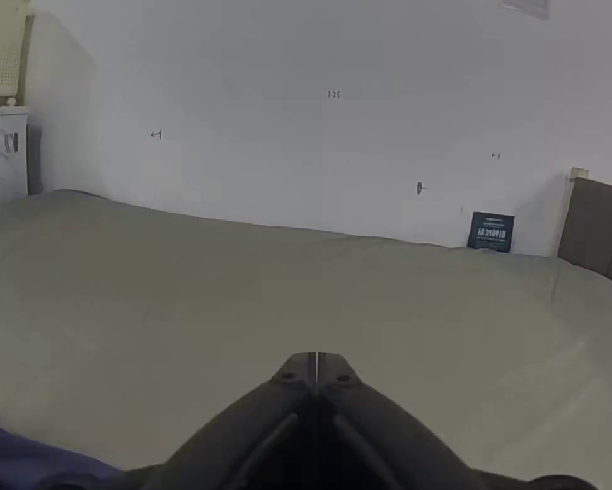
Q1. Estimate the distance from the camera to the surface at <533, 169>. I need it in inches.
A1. 43.9

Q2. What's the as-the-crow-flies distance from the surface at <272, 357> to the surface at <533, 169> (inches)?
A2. 45.1

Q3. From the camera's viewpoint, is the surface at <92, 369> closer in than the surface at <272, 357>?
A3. Yes

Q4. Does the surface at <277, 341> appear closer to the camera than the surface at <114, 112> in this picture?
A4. Yes

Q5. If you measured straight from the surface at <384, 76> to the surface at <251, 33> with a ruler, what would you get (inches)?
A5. 18.8

